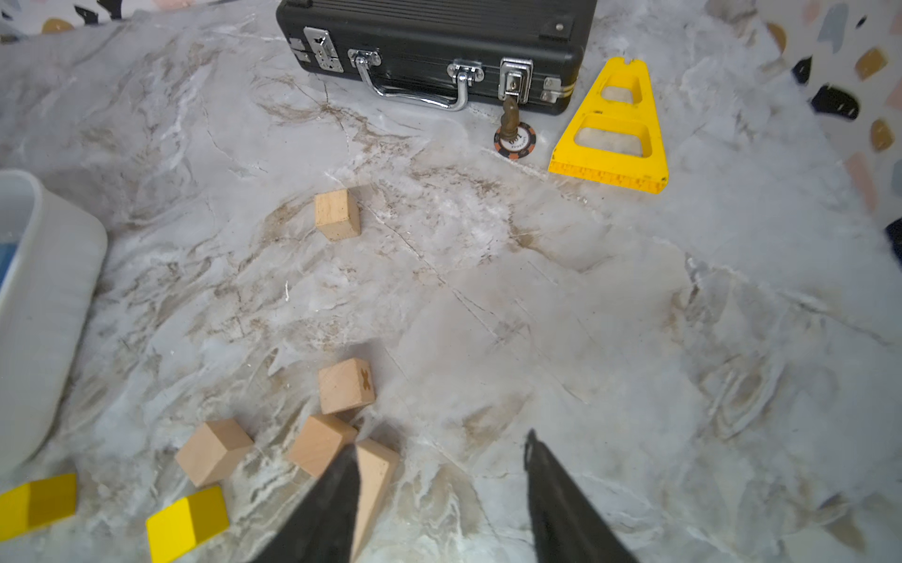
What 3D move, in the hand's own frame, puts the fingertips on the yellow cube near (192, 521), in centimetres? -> left 16.7, then down 13.8, then forward 5.6
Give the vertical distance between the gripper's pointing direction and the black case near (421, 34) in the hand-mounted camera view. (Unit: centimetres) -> up 14.4
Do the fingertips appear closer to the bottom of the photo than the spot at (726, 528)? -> no
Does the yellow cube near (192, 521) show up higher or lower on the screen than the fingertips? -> lower
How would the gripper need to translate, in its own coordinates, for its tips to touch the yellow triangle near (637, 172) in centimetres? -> right 16.0, then up 4.4, then forward 21.4
